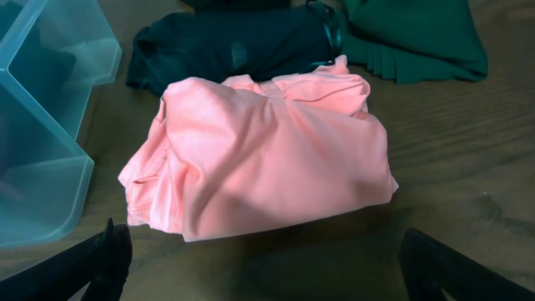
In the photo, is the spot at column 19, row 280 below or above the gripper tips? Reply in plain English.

The spot at column 19, row 280 appears below the gripper tips in the photo.

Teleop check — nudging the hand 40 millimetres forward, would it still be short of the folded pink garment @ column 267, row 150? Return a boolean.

True

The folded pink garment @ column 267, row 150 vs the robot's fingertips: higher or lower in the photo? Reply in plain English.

The folded pink garment @ column 267, row 150 is higher in the photo.

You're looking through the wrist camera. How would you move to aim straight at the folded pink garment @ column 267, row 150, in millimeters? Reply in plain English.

The planar move that aligns the end effector with the folded pink garment @ column 267, row 150 is 1 millimetre to the right and 10 millimetres up.

